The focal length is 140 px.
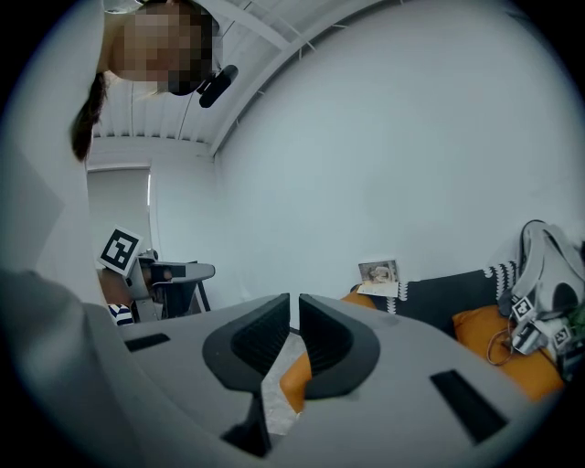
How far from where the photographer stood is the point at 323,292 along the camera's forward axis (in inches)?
39.61

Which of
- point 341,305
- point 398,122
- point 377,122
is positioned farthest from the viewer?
point 377,122

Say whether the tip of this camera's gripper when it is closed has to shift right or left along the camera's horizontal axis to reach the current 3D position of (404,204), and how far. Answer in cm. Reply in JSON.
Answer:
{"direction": "right", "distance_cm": 56.9}

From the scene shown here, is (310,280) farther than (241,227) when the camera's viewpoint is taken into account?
No

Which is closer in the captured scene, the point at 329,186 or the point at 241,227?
the point at 329,186

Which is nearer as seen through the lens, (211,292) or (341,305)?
(341,305)

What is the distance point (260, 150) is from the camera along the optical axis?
124.3cm

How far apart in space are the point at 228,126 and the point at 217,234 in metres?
1.519

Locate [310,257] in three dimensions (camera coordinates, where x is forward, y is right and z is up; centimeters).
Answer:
(103.9, 12.3, -18.8)

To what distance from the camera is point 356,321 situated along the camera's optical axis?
65 millimetres

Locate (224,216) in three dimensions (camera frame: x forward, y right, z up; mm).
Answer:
(1949, -1056, 250)

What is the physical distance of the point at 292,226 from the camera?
43.78 inches

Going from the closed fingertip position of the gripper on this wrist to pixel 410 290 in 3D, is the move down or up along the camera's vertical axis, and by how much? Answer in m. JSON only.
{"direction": "down", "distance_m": 0.253}

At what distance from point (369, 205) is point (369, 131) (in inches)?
17.10

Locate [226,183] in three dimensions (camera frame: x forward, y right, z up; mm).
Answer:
(1803, -976, 710)

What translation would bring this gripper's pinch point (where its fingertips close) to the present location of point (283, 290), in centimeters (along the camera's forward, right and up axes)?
(120.1, -9.7, -51.8)

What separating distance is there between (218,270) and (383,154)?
218.1cm

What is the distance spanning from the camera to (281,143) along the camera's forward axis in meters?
1.058

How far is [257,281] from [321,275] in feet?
3.075

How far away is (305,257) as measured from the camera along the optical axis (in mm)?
1069

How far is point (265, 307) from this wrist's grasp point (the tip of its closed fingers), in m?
0.025

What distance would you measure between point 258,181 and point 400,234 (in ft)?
4.179

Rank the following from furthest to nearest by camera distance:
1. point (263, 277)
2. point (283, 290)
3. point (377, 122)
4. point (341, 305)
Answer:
point (263, 277) → point (283, 290) → point (377, 122) → point (341, 305)

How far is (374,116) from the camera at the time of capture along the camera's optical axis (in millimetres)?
583

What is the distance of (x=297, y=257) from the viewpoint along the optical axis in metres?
1.124

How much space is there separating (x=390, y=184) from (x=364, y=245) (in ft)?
1.222

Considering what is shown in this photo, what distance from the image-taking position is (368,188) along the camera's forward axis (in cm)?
69.8
